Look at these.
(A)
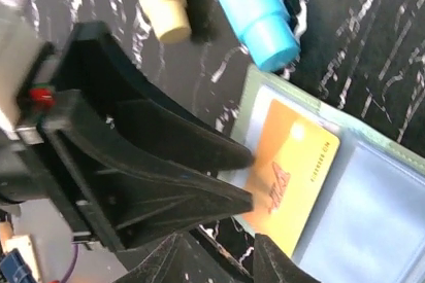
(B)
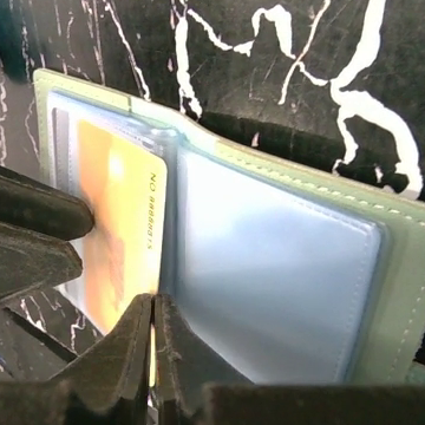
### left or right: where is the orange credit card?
left

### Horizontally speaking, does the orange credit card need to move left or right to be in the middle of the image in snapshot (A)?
left

